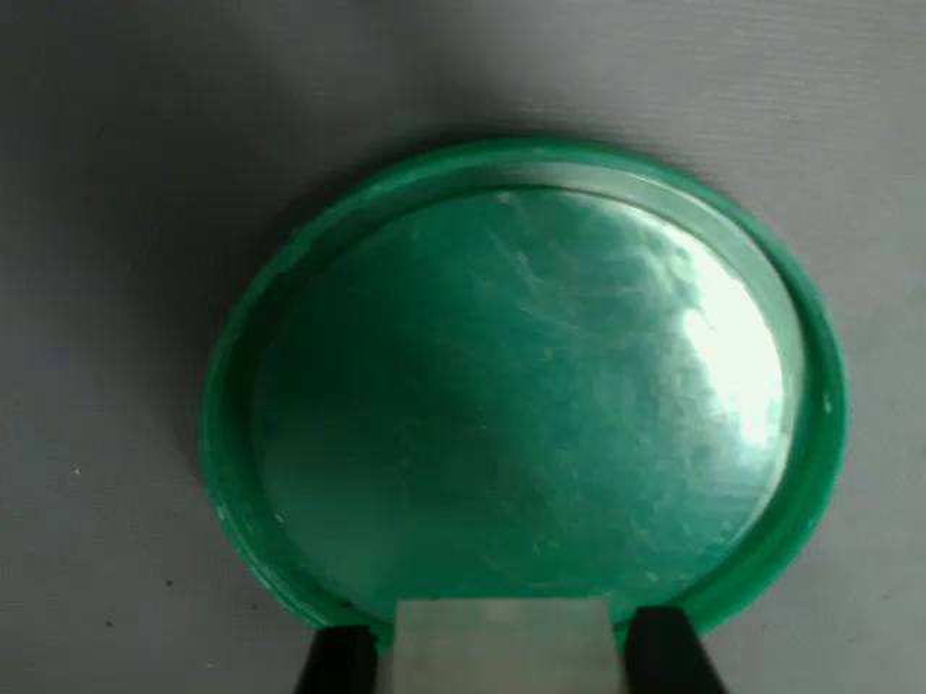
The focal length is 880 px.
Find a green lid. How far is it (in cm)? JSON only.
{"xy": [536, 369], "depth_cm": 12.4}
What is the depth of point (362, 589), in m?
0.141
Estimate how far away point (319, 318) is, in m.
0.120
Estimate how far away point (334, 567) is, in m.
0.139
